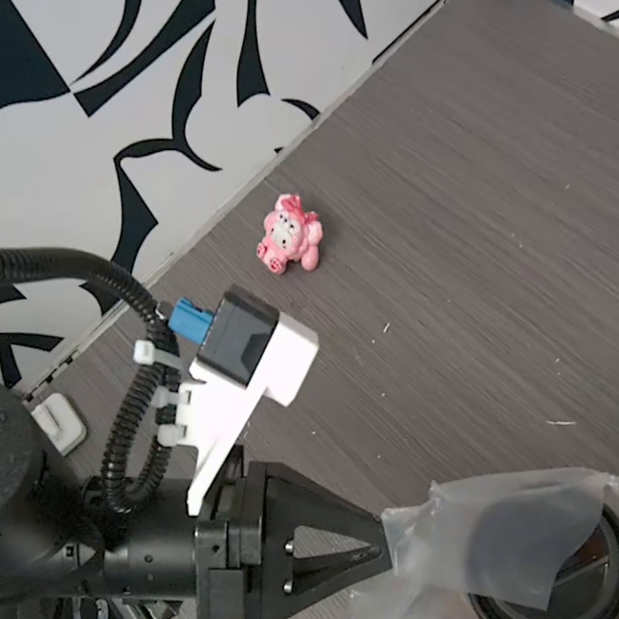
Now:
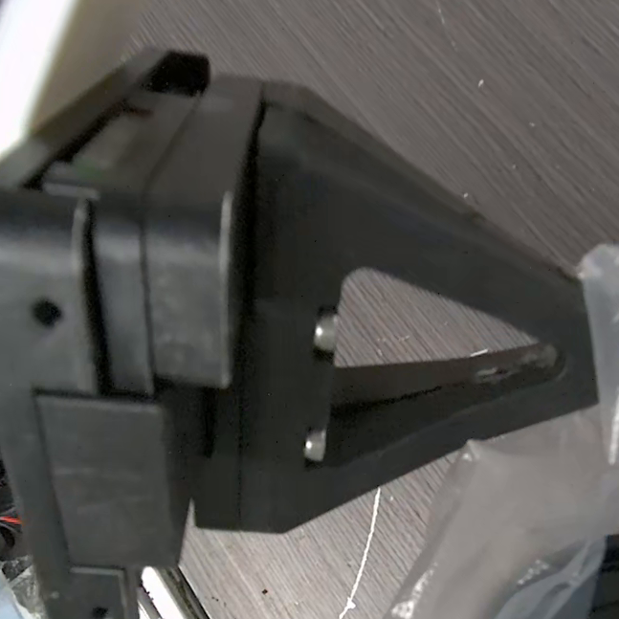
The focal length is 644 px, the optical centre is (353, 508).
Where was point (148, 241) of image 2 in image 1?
[241, 529]
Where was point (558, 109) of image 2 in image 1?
[428, 407]
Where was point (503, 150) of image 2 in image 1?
[400, 430]
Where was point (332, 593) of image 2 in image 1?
out of view
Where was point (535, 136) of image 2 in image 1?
[417, 422]
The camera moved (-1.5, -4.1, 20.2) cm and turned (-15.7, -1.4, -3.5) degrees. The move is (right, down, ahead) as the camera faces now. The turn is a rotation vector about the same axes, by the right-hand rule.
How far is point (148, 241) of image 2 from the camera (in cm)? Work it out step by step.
Match in image 1: (241, 529)
Lens distortion: small, but non-square pixels can throw off triangulation
Depth ≈ 8.3 cm
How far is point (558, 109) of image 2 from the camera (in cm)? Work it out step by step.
Match in image 1: (428, 407)
Lens distortion: small, but non-square pixels can throw off triangulation
Depth ≈ 33.2 cm
